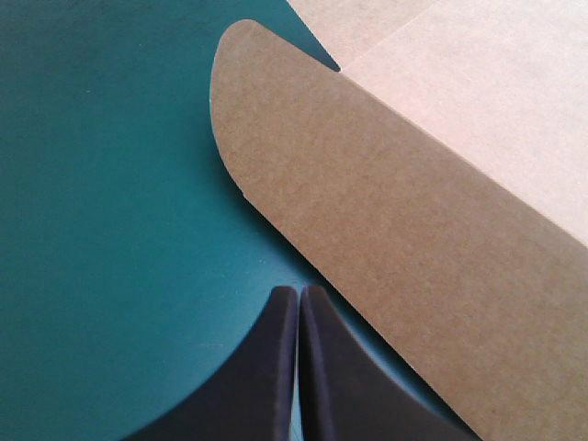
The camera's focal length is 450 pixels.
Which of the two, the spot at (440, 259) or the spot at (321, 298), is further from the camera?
The spot at (440, 259)
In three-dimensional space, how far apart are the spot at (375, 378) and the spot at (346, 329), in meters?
0.020 m
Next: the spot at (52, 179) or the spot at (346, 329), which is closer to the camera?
The spot at (346, 329)
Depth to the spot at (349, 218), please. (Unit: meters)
0.259 m
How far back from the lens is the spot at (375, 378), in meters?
0.077 m
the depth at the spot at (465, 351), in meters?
0.226 m
